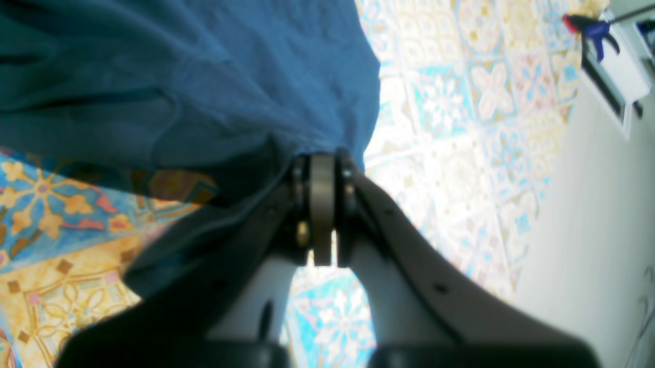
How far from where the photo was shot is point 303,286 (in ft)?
0.791

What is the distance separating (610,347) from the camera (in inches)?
17.86

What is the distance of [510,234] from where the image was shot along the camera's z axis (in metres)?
0.358

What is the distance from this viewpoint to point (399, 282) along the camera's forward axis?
64 millimetres

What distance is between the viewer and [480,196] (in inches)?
13.35

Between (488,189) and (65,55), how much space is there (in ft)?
1.331

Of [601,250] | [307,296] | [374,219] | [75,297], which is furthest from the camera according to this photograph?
[601,250]

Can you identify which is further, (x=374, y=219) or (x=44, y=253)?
(x=44, y=253)

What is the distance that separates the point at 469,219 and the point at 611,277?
1.189ft

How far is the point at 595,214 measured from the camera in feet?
1.492

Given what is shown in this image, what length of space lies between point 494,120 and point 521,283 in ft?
0.703

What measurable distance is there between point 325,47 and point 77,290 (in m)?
0.250

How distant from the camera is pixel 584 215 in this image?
43.9cm

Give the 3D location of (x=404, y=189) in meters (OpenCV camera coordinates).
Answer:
(0.080, 0.005, 0.293)

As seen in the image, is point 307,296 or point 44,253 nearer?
point 44,253

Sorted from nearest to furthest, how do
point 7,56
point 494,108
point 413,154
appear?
point 7,56, point 413,154, point 494,108

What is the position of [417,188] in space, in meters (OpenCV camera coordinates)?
(0.096, 0.004, 0.300)

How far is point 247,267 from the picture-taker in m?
0.062

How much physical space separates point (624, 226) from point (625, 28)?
375 millimetres

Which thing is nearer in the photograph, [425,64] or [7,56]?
[7,56]

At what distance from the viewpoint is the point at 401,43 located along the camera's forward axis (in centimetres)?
30.5

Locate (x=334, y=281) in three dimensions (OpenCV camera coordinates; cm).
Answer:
(0.7, 8.8, 25.4)

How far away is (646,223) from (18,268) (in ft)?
2.934
